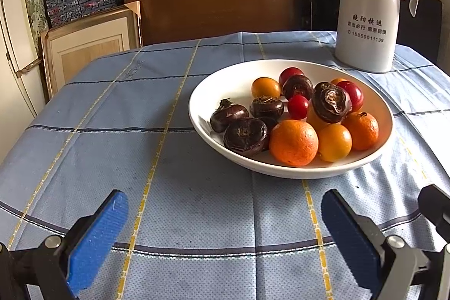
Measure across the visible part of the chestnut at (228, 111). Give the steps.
True size ≈ 3.9 cm
Opposite edges: (210, 123), (240, 104)
Size in pixels = √((240 − 210)² + (123 − 104)²) = 36 px
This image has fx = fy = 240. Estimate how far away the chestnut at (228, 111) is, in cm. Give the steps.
Distance = focal length × true size / size in pixels = 240 × 3.9 / 36 = 26.0 cm
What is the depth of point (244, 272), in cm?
15.6
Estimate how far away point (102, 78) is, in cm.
47.3
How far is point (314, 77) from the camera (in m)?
0.36
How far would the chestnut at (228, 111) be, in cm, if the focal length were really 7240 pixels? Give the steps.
Distance = focal length × true size / size in pixels = 7240 × 3.9 / 36 = 784.3 cm
